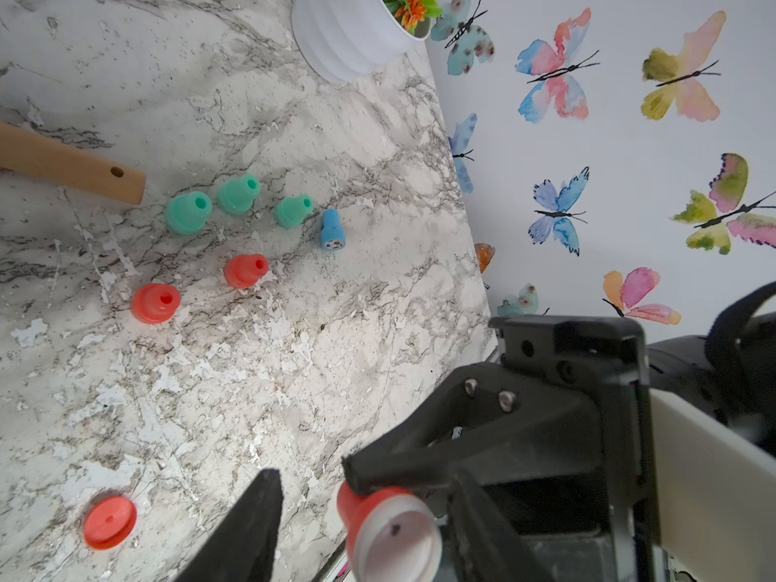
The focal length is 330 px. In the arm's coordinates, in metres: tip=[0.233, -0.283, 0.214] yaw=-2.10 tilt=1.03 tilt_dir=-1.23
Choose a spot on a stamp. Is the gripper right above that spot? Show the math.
Stamp: at (387, 534)
Where the gripper would land: (361, 481)
Gap right in the picture ≈ -0.001 m
Gap up in the picture ≈ -0.010 m
Picture right, in the arm's axes = (cos(yaw), sin(yaw)) = (cos(-2.10), sin(-2.10)) = (-0.505, -0.863)
Picture up, in the arm's axes = (-sin(yaw), cos(yaw)) = (0.863, -0.505)
Move = gap right × picture right + gap up × picture up = -0.001 × (-0.505, -0.863) + (-0.010) × (0.863, -0.505) = (-0.008, 0.006) m
Goal = tip + move = (0.233, -0.283) + (-0.008, 0.006) = (0.225, -0.277) m
Distance to move = √((-0.008)² + 0.006²) = 0.010 m
Lined up (within 0.02 m)? 0.010 < 0.02, so yes
